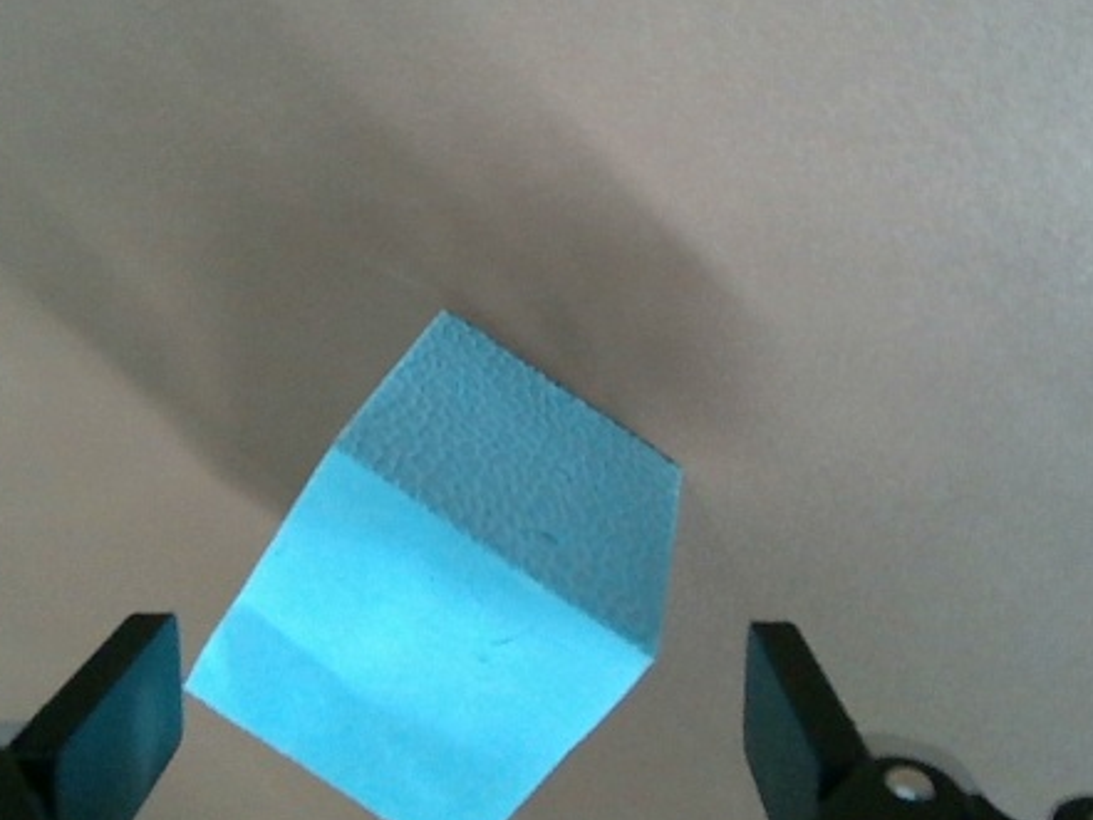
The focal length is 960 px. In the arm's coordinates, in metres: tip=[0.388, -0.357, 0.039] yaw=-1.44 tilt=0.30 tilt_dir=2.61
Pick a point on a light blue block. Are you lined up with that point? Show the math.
Light blue block: pixel (449, 608)
Where the gripper would land: (465, 670)
Offset right in the picture ≈ 0.002 m
Offset up in the picture ≈ 0.023 m
Picture right, in the arm's axes = (cos(yaw), sin(yaw)) = (cos(-1.44), sin(-1.44)) = (0.130, -0.991)
Picture up, in the arm's axes = (-sin(yaw), cos(yaw)) = (0.991, 0.130)
Move = offset right × picture right + offset up × picture up = 0.002 × (0.130, -0.991) + 0.023 × (0.991, 0.130) = (0.023, 0.001) m
Goal = tip + move = (0.388, -0.357) + (0.023, 0.001) = (0.411, -0.356) m
Distance to move = √(0.023² + 0.001²) = 0.023 m
Lined up (within 0.02 m)? 0.023 ≥ 0.02, so no
